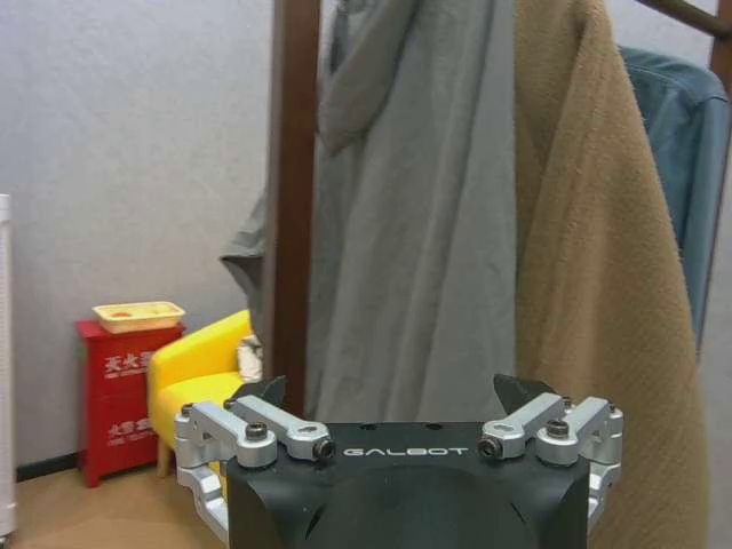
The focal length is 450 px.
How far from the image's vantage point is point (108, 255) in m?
1.65

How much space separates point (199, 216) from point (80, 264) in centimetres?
46.3

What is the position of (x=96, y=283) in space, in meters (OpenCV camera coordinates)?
(-0.994, 0.008, 1.637)

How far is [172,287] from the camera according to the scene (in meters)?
1.81

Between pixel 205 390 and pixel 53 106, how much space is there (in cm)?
106.9

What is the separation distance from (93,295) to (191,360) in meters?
0.45

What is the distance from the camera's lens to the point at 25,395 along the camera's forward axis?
1.54m

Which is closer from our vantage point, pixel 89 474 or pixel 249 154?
pixel 89 474

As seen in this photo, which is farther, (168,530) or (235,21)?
(235,21)

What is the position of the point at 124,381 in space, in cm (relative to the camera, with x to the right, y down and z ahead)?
(-85.4, 35.2, 156.6)

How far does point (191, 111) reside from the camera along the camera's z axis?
69.02 inches

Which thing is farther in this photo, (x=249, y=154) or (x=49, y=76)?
(x=249, y=154)

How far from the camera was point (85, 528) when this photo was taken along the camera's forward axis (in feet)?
4.51

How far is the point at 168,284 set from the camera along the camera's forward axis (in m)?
1.80

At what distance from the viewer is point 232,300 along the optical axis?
199.0 cm

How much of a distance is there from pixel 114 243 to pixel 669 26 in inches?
75.92

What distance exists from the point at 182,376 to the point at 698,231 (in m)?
1.54

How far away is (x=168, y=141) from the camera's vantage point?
1719 millimetres

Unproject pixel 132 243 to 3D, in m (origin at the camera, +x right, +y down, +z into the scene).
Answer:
(-0.890, -0.143, 1.690)

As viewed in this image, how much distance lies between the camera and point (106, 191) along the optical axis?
161.3 cm

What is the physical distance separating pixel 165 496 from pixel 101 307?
0.71m
